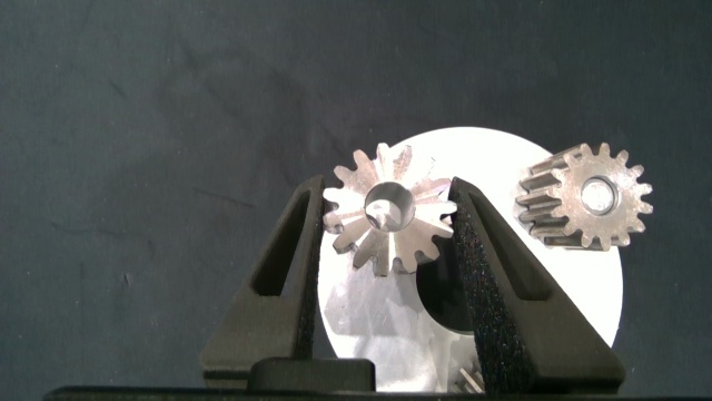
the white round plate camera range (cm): 16
